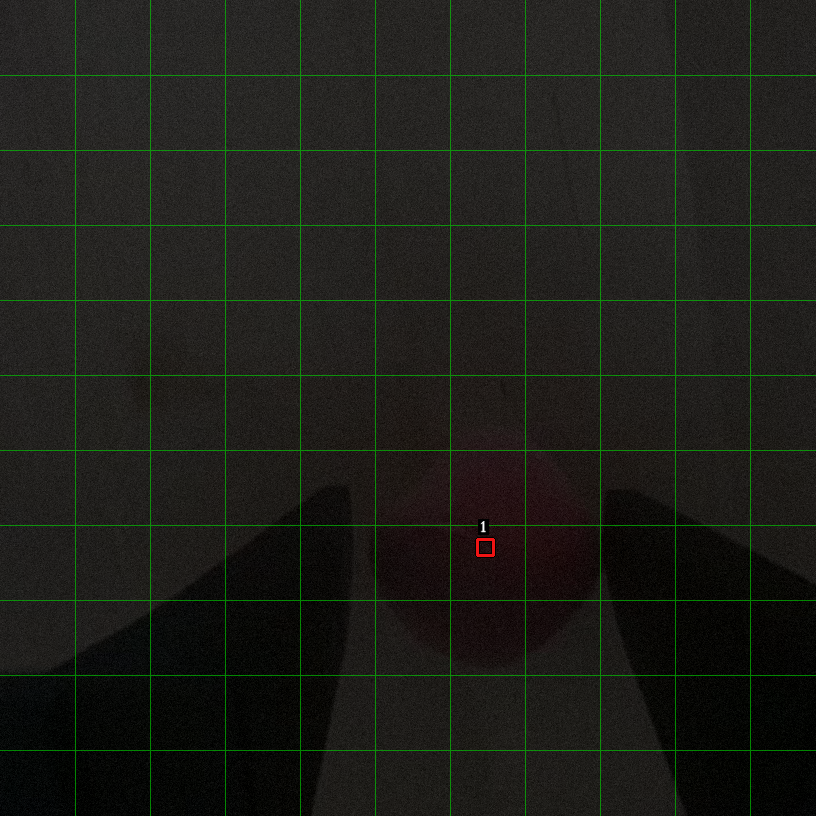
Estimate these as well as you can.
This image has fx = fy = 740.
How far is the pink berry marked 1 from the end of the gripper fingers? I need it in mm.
I estimate 12 mm.

